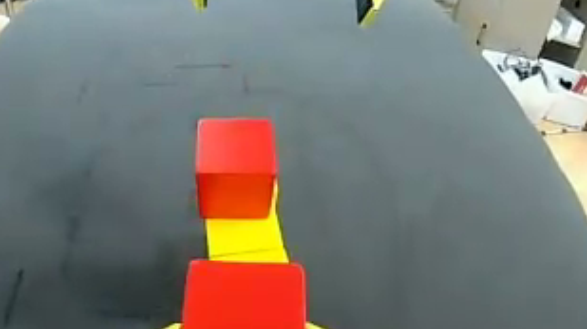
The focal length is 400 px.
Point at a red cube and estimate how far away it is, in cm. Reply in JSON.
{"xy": [236, 149], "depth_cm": 15.5}
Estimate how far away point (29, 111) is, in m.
0.353
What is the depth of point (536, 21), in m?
1.500
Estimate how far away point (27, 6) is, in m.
0.533
